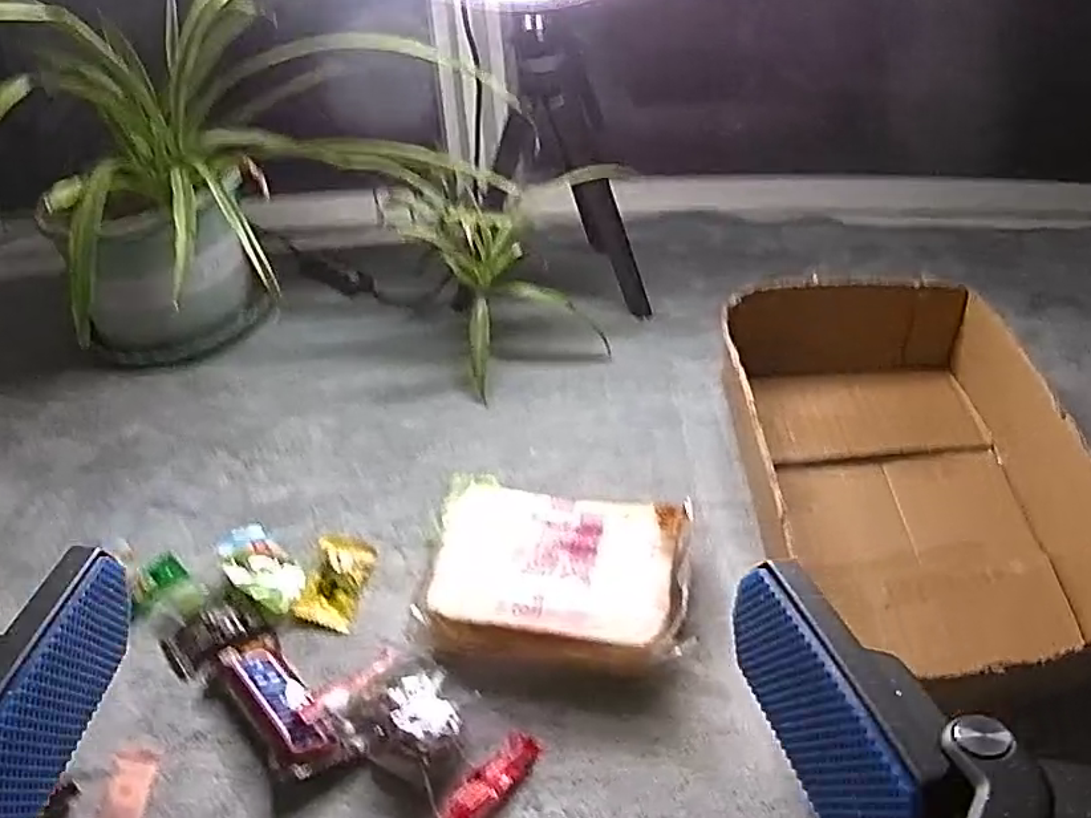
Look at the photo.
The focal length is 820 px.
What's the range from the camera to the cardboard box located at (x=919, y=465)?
15.1 in.
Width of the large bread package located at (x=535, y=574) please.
4.4 in.
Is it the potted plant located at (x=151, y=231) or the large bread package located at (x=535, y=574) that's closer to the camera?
The large bread package.
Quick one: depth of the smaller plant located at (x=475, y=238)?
19.3 in.
